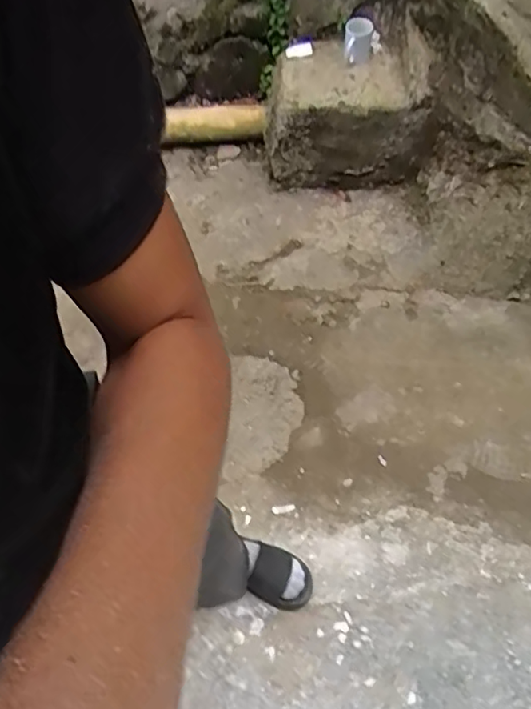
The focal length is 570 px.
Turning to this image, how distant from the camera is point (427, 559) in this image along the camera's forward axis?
1.344 meters

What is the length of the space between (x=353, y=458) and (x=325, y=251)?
2.107ft

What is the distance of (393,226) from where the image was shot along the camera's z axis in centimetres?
178.7

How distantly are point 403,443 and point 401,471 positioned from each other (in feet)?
0.252

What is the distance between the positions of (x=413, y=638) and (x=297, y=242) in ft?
3.728

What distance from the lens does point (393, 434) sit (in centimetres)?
152.5

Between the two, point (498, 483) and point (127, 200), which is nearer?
point (127, 200)

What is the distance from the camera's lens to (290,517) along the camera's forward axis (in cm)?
140.1

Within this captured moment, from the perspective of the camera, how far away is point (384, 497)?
143.2 centimetres

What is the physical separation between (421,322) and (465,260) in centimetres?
26.2

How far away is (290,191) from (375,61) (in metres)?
0.460

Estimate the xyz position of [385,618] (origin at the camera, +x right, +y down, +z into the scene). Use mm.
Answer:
(268, 593, 1273)

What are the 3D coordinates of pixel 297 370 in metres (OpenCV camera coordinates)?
(0.088, 0.044, 1.588)

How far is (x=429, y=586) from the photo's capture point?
130.9 cm

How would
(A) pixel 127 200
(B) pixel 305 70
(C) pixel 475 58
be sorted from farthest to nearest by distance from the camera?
(B) pixel 305 70, (C) pixel 475 58, (A) pixel 127 200

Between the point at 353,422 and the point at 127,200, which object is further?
the point at 353,422

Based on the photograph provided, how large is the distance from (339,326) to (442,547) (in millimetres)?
664

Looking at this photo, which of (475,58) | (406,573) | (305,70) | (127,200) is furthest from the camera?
(305,70)

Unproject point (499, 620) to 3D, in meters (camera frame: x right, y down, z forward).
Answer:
(0.522, 0.593, 1.266)

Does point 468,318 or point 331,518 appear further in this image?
point 468,318

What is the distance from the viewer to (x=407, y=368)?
63.33 inches

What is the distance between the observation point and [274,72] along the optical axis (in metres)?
1.773

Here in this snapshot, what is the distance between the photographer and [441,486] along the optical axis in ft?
4.717
